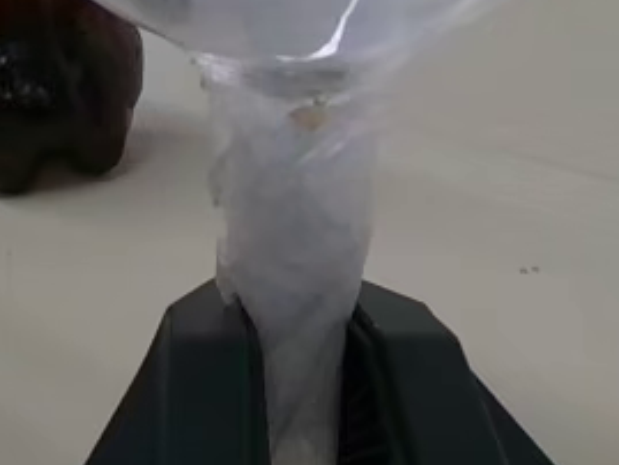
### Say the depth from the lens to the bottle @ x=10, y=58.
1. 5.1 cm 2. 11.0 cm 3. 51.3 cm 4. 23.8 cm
4

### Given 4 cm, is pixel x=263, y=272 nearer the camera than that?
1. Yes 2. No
2

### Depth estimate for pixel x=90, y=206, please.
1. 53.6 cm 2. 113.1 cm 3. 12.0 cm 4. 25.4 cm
4

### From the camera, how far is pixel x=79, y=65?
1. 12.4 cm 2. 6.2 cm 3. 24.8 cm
3

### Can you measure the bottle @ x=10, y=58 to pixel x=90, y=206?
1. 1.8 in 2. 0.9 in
1

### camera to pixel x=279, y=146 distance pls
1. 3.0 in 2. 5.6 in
1

